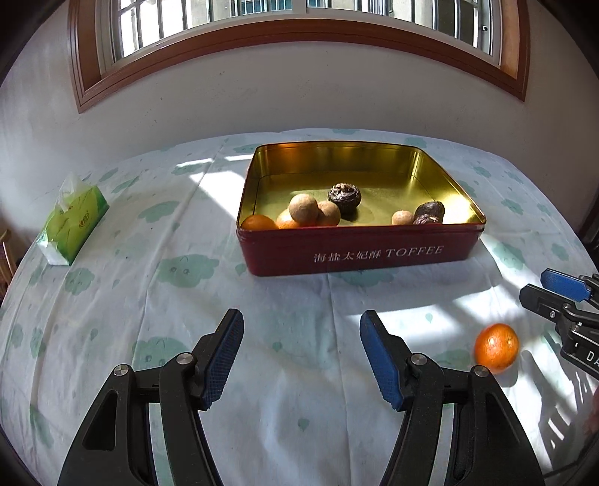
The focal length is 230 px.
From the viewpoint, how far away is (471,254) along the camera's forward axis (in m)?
0.207

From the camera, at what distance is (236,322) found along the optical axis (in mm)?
105

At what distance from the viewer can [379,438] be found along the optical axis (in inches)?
4.18

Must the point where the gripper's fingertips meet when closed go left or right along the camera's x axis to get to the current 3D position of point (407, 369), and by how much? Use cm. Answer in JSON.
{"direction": "right", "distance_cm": 3.8}

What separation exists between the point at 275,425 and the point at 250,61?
67.1 cm

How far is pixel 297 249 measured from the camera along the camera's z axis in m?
0.177

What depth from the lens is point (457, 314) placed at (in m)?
0.163

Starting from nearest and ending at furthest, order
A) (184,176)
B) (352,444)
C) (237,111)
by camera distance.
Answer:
(352,444) → (184,176) → (237,111)

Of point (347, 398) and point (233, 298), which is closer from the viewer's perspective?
point (347, 398)

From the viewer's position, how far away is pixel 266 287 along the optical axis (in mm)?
191

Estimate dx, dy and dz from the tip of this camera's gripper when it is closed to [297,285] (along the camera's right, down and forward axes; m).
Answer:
(-0.002, -0.008, 0.061)

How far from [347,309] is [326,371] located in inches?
2.08

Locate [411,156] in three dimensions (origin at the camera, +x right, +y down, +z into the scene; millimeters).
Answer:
(164, -143, 293)

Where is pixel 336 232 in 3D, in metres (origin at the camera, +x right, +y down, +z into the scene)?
(0.025, -0.015, 0.166)

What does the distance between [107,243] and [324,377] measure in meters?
0.317

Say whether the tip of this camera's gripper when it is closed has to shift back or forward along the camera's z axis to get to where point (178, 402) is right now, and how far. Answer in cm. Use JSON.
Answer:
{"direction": "back", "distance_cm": 8.0}

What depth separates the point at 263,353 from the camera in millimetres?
151

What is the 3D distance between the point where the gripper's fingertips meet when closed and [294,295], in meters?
0.055

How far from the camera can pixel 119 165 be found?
1.422ft

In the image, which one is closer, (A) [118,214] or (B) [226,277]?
(B) [226,277]

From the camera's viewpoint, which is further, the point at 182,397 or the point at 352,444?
the point at 352,444

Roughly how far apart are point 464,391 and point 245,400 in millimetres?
129

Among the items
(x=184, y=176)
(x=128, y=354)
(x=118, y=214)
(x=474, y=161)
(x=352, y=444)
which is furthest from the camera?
(x=474, y=161)

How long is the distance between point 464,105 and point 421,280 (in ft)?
2.176

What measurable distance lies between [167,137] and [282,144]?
497 millimetres

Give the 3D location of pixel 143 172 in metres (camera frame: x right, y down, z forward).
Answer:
(-0.327, -0.167, 0.376)

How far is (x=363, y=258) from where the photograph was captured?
18.8cm
